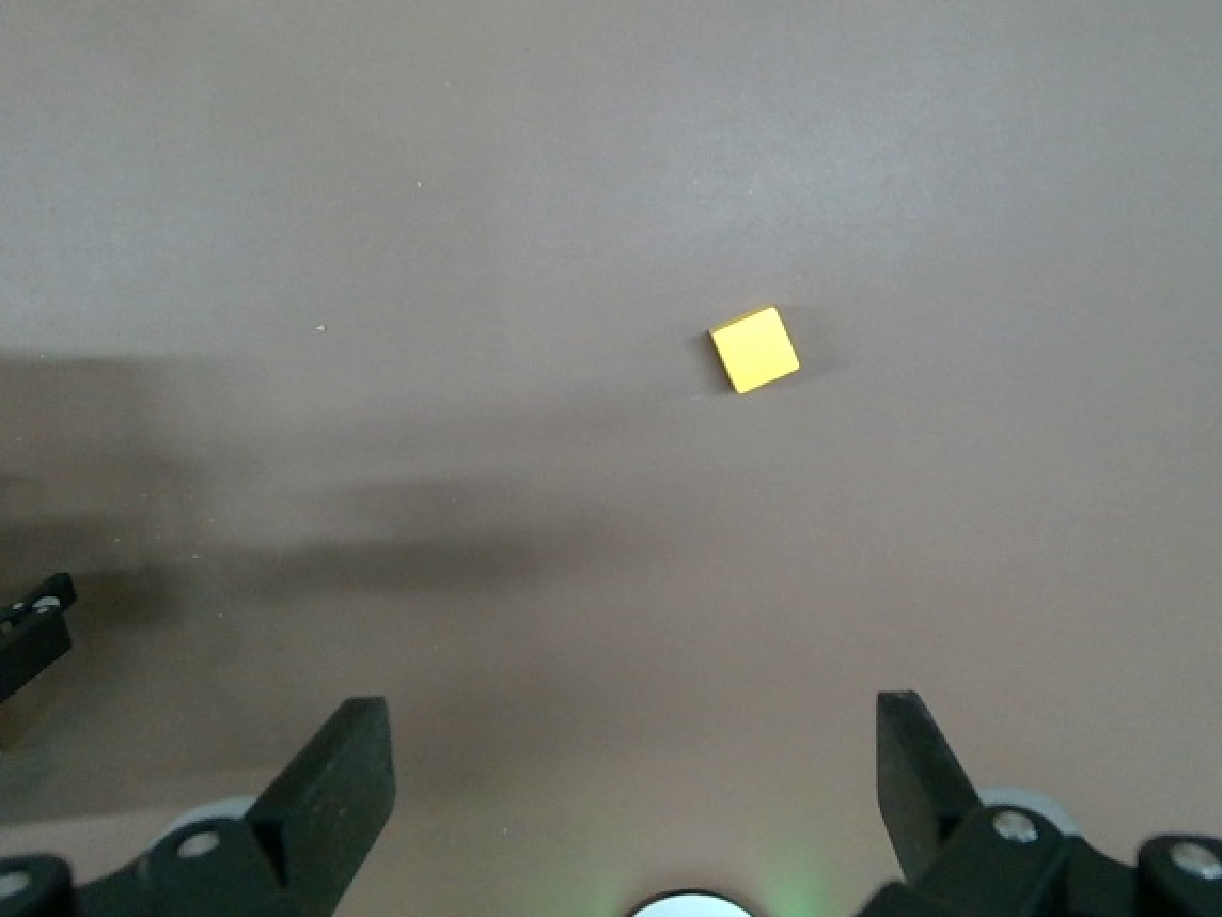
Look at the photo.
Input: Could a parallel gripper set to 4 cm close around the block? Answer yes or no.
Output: No
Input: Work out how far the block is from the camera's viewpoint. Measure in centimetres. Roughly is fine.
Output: Approx. 62 cm
